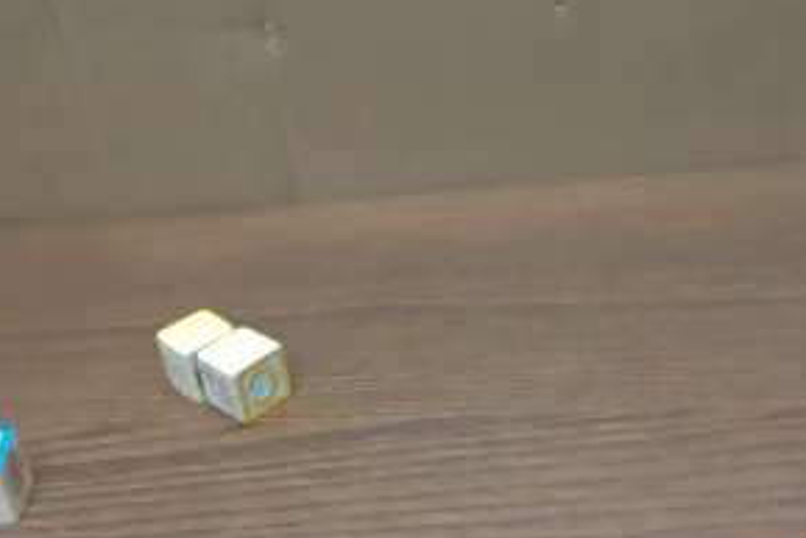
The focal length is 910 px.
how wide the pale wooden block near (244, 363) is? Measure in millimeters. approximately 44 millimetres
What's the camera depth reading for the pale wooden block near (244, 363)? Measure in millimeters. approximately 424 millimetres
